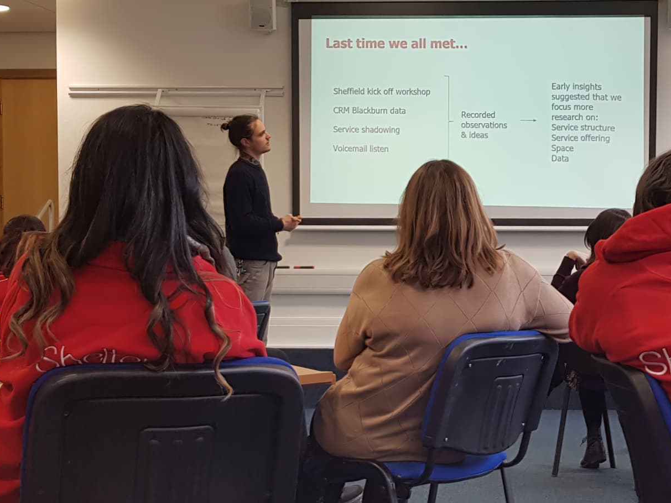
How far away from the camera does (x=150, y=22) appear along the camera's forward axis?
209 inches

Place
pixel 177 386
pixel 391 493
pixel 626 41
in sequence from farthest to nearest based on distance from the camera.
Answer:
pixel 626 41
pixel 391 493
pixel 177 386

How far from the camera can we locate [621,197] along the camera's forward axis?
4.83 m

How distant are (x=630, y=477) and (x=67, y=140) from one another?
3616 mm

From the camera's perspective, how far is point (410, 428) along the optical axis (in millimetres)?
2111

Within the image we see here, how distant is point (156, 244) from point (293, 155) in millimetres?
3658

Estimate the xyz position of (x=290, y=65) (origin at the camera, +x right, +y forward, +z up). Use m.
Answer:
(-0.24, 5.16, 1.04)

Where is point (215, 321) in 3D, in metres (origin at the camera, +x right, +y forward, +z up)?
(-0.19, 1.50, -0.11)

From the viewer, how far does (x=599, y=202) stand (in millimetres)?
4847

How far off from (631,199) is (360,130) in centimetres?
155

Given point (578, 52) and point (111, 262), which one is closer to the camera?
point (111, 262)

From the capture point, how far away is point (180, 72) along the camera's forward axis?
5288mm

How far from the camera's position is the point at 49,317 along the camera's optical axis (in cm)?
151

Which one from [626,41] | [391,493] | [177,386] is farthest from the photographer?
[626,41]

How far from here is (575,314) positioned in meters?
1.72

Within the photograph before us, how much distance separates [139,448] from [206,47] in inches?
161

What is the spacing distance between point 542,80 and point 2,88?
475 centimetres

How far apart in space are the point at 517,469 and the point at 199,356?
8.04 ft

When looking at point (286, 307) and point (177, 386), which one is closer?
point (177, 386)

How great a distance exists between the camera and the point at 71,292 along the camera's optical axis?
59.9 inches

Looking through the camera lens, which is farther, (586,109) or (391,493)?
(586,109)

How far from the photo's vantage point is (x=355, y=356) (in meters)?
2.19

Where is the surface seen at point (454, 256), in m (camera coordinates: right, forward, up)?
(0.28, 2.14, -0.01)
